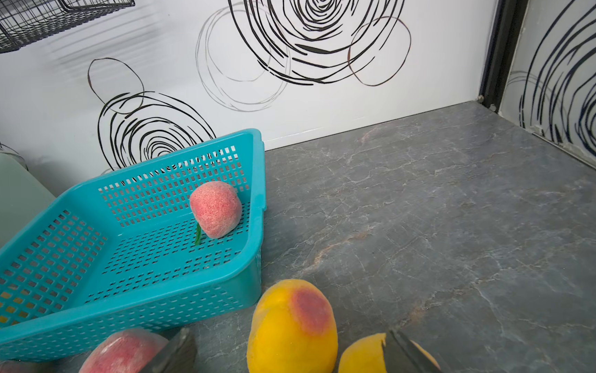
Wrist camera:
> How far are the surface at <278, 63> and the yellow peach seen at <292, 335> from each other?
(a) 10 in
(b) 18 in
(b)
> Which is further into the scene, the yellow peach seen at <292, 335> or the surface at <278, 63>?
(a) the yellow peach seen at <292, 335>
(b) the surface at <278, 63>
(b)
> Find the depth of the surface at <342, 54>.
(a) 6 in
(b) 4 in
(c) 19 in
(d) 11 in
(c)
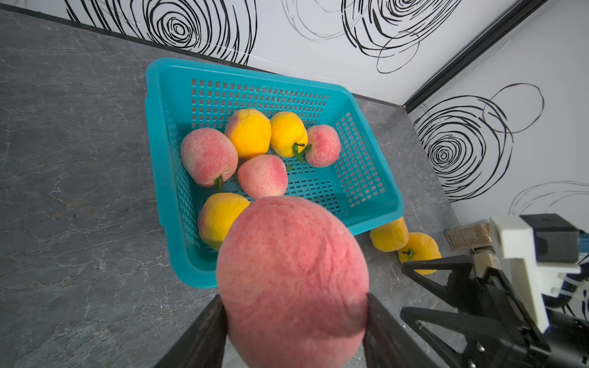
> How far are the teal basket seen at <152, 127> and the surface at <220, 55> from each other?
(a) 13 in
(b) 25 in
(a)
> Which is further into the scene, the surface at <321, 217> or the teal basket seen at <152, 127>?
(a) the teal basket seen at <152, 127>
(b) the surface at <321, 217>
(a)
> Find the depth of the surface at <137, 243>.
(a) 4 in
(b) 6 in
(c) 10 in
(c)
